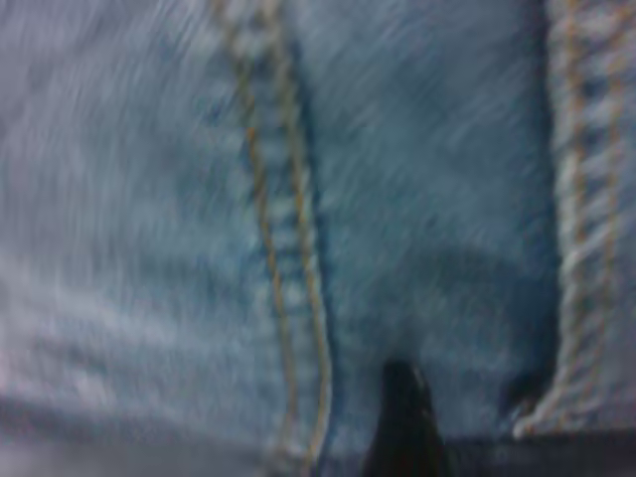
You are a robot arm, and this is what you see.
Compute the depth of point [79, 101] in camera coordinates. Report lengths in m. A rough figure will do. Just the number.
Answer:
0.12
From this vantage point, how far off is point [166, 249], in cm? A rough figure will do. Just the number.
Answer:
13
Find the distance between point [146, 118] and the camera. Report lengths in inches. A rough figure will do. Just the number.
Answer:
5
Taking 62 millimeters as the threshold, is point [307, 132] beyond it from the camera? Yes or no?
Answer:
yes
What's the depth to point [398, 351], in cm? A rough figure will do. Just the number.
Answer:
12
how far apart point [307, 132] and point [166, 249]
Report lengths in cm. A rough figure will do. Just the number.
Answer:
4
